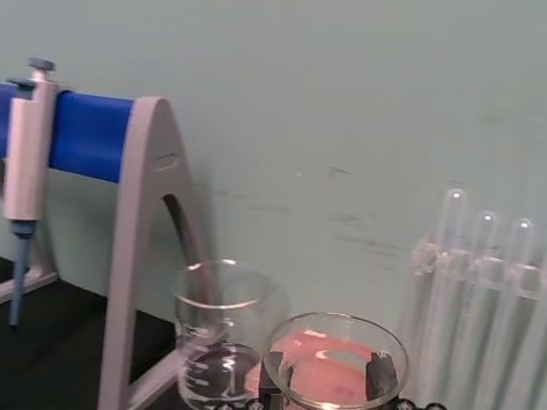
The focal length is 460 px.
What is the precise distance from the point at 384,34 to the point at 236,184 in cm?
19.7

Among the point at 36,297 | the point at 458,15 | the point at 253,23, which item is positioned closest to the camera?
the point at 458,15

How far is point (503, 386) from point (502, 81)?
0.250 meters

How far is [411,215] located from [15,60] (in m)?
0.510

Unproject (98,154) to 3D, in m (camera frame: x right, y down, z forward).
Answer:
(-0.146, -0.042, 0.394)

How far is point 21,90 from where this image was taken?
1.284 feet

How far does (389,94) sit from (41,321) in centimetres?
46.9

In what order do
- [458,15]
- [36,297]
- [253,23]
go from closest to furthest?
1. [458,15]
2. [253,23]
3. [36,297]

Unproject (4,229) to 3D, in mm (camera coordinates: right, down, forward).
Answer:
(-396, 37, 696)

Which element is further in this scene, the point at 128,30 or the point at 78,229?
the point at 78,229

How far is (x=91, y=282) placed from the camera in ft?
2.029

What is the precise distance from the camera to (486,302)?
14.01 inches

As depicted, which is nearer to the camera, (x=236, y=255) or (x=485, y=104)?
(x=485, y=104)

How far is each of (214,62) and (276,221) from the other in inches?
6.28

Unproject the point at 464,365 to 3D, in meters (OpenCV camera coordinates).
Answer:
(0.166, 0.140, 0.378)

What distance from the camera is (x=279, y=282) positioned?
0.460 m

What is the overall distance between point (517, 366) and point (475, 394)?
0.158ft

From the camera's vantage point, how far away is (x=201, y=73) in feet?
1.463

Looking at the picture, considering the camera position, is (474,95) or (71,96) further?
(71,96)

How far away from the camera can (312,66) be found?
0.386 m

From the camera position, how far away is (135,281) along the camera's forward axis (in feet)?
1.245

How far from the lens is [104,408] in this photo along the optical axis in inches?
15.33

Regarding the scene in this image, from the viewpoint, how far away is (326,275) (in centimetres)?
43.0
